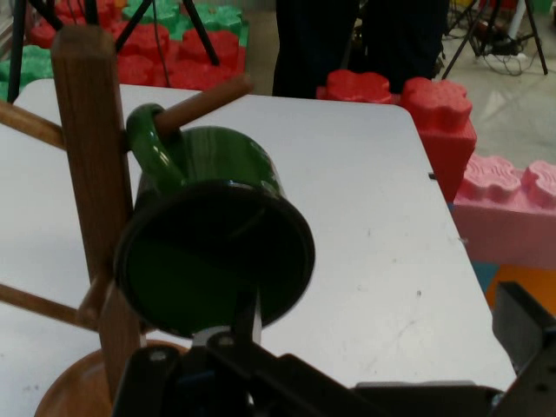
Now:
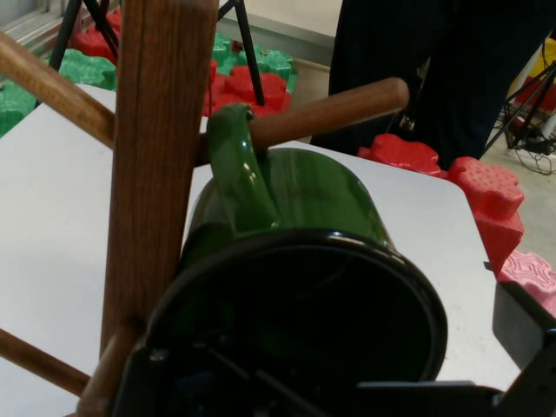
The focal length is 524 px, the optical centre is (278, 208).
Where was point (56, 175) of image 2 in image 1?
[41, 167]
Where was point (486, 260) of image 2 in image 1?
[431, 171]
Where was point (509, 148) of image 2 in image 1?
[477, 55]
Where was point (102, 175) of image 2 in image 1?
hidden
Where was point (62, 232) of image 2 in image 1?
[57, 215]
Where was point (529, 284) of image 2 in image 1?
[493, 185]
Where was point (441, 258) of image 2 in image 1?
[391, 177]
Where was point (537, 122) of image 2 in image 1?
[502, 24]
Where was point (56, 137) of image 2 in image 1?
hidden
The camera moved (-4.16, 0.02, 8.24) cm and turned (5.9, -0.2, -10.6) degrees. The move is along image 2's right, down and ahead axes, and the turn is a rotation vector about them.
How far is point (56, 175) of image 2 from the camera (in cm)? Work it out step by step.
Same point in image 1: (41, 167)
Lens distortion: small
Without the rotation = (41, 167) rotated by (-5.9, 0.2, 10.6) degrees = (51, 178)
Shift in x = 51 − 56 = -5 px, too small to triangulate
Depth ≈ 60.0 cm
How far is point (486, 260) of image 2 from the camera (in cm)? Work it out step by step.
Same point in image 1: (431, 171)
Lens distortion: small
Without the rotation = (431, 171) rotated by (-5.9, 0.2, 10.6) degrees = (432, 254)
Shift in x = 432 − 486 = -54 px
Pixels from centre = 432 − 278 = 154 px
Depth = (focal length × move right − pixels from centre × move ahead) / shift = (524 × (-4.16) − 154 × 8.24) / (-54) = (-2179.84 − 1268.96) / (-54) = -3448.8 / (-54) = 63.9 cm
